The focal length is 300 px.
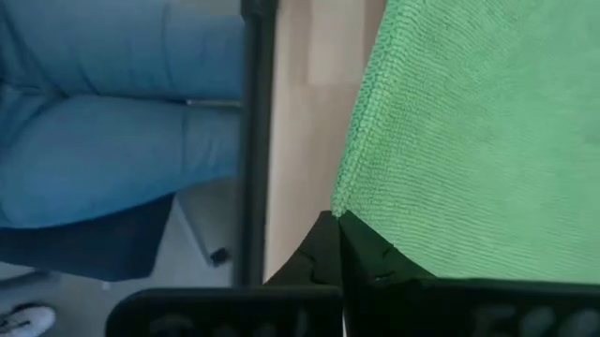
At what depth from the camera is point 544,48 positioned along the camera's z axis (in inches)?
6.45

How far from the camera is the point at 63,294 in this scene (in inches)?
36.00

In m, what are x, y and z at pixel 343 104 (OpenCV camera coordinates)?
(0.024, -0.037, 0.173)

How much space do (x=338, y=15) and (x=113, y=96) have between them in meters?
0.370

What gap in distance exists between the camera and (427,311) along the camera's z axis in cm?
4.2

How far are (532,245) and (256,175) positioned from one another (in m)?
0.161

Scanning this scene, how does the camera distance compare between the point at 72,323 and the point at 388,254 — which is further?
the point at 72,323

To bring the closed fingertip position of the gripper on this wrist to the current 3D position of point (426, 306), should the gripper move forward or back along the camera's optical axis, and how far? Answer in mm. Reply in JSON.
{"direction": "back", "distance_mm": 67}

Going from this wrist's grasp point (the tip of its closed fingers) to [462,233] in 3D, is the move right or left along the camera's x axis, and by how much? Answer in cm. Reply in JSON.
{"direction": "right", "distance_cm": 7.2}

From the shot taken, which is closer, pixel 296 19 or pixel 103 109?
pixel 296 19

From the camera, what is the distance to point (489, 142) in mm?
161

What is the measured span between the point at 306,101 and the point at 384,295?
136 mm

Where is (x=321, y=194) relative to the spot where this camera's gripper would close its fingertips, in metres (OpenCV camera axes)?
(0.001, -0.005, 0.061)

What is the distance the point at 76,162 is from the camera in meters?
0.380

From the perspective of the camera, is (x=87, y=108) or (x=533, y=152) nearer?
(x=533, y=152)

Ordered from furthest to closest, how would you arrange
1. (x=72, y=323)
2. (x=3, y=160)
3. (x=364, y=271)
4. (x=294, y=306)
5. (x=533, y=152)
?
(x=72, y=323), (x=3, y=160), (x=533, y=152), (x=364, y=271), (x=294, y=306)

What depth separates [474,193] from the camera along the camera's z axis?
15.8 cm

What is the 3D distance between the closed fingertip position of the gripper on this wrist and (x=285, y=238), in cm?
6.9

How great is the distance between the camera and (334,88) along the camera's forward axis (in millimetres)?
174

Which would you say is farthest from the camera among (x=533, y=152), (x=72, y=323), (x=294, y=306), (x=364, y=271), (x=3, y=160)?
(x=72, y=323)

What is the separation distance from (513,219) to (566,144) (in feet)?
0.174

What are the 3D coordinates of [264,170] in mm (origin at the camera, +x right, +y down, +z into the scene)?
(-21, 1, 179)

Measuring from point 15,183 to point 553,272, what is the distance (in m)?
0.532

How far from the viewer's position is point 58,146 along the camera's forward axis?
0.375 m

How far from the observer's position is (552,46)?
0.164 m

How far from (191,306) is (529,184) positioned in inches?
7.63

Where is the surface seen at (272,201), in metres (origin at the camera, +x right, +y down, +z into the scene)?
(-0.016, 0.018, 0.176)
